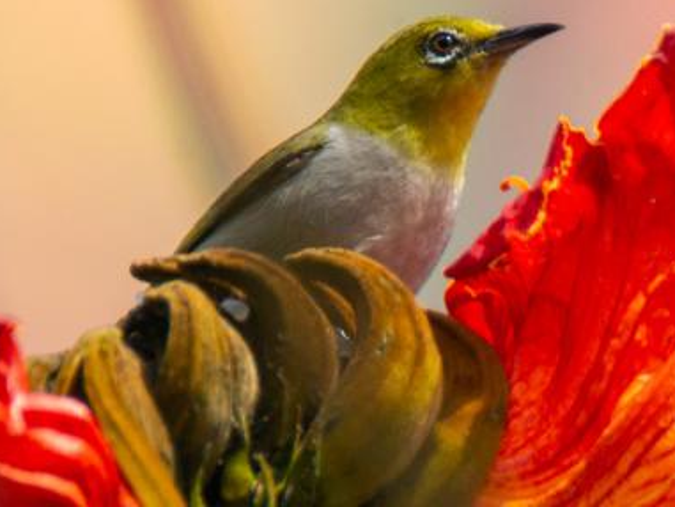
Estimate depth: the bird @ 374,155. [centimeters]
In camera coordinates, the bird @ 374,155 has a depth of 43.6 cm.
